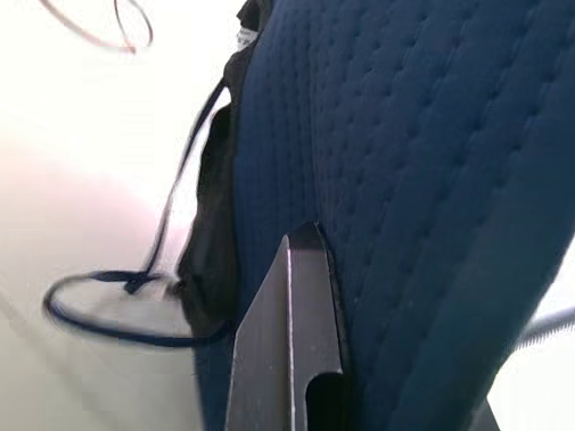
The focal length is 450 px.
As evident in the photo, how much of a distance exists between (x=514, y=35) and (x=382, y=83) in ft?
0.070

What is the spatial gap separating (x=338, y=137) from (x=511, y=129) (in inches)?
1.28

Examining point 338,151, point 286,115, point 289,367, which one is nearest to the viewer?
point 289,367

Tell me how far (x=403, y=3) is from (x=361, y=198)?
3.5 centimetres

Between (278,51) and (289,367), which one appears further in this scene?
(278,51)

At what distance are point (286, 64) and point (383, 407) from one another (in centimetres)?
9.1

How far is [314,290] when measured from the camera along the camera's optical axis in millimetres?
72

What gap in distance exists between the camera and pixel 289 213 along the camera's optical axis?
122 millimetres

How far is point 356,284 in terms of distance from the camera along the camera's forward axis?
71 mm

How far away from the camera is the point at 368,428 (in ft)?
0.208

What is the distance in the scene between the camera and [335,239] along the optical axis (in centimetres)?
8.0

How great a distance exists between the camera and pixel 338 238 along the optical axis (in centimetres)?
7.9

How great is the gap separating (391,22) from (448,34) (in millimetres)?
14

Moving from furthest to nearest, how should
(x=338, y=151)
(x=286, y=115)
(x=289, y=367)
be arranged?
(x=286, y=115) → (x=338, y=151) → (x=289, y=367)

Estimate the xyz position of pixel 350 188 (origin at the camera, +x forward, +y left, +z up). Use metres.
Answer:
(0.079, -0.011, 0.005)

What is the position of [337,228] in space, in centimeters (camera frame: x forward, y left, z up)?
(8.0, -0.9, -0.2)

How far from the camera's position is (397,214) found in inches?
2.68

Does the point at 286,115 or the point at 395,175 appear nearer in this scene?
the point at 395,175

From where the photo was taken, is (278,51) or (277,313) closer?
(277,313)

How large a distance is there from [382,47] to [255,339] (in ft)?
0.179

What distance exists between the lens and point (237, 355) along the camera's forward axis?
0.073 m

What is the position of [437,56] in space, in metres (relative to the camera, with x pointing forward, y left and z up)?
(0.070, -0.023, 0.024)

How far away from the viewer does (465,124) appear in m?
0.065
